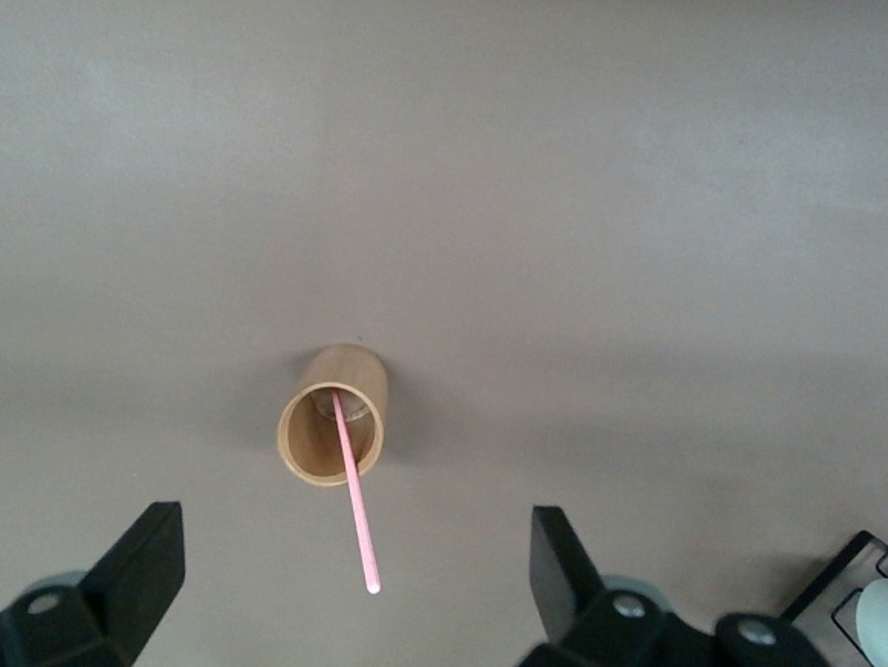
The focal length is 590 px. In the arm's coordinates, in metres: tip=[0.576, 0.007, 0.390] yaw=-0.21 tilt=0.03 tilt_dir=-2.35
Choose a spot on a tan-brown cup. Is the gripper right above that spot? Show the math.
Tan-brown cup: pixel (346, 367)
Spot straight below the gripper: (392, 309)
Offset right in the image ≈ -0.036 m
Offset up in the image ≈ -0.037 m
Image right, in the arm's axes = (cos(yaw), sin(yaw)) = (cos(-0.21), sin(-0.21)) = (0.978, -0.208)
Image up, in the arm's axes = (-sin(yaw), cos(yaw)) = (0.208, 0.978)
Move = offset right × image right + offset up × image up = -0.036 × (0.978, -0.208) + (-0.037) × (0.208, 0.978) = (-0.043, -0.029) m
Target = tip + move = (0.576, 0.007) + (-0.043, -0.029) = (0.533, -0.022) m
Length of the move = √((-0.043)² + (-0.029)²) = 0.052 m
Lined up (within 0.02 m)? 0.052 ≥ 0.02, so no
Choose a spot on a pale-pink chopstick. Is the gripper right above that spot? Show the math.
Pale-pink chopstick: pixel (370, 566)
Spot straight below the gripper: (392, 309)
Offset right in the image ≈ -0.011 m
Offset up in the image ≈ -0.136 m
Image right, in the arm's axes = (cos(yaw), sin(yaw)) = (cos(-0.21), sin(-0.21)) = (0.978, -0.208)
Image up, in the arm's axes = (-sin(yaw), cos(yaw)) = (0.208, 0.978)
Move = offset right × image right + offset up × image up = -0.011 × (0.978, -0.208) + (-0.136) × (0.208, 0.978) = (-0.039, -0.131) m
Target = tip + move = (0.576, 0.007) + (-0.039, -0.131) = (0.537, -0.124) m
Length of the move = √((-0.039)² + (-0.131)²) = 0.137 m
Lined up (within 0.02 m)? 0.137 ≥ 0.02, so no
